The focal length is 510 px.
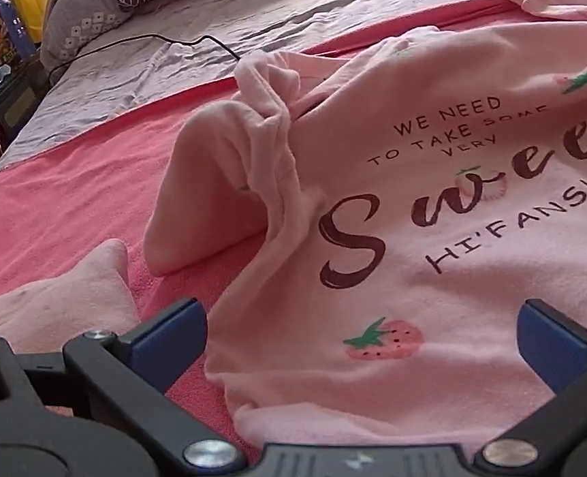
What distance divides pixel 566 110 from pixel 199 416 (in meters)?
0.239

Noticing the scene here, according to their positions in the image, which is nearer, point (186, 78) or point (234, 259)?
point (234, 259)

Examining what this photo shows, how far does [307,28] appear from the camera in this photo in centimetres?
55.7

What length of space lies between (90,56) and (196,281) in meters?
0.736

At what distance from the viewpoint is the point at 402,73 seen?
28.0 centimetres

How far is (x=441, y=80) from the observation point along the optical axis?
0.277 m

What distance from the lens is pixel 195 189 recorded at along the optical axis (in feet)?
0.801

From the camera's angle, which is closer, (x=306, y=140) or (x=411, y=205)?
(x=411, y=205)

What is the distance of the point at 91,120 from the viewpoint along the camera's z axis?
571mm

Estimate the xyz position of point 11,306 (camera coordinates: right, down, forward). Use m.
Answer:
(-0.146, 0.038, 0.232)

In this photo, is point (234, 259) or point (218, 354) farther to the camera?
point (234, 259)

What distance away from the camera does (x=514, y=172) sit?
0.237 meters

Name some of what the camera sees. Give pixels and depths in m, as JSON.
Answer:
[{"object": "pink blanket", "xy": [40, 192], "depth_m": 0.449}]

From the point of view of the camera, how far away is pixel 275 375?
19.3 centimetres

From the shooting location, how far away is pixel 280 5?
69.4 centimetres

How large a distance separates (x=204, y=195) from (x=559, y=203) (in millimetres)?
170

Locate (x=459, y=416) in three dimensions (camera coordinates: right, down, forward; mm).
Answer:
(55, 62, 160)

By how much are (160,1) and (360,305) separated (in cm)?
95.3
